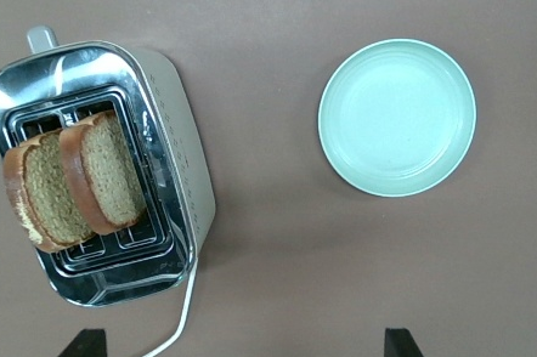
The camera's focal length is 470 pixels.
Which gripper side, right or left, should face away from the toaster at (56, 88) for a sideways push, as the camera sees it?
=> right
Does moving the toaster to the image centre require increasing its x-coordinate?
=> yes
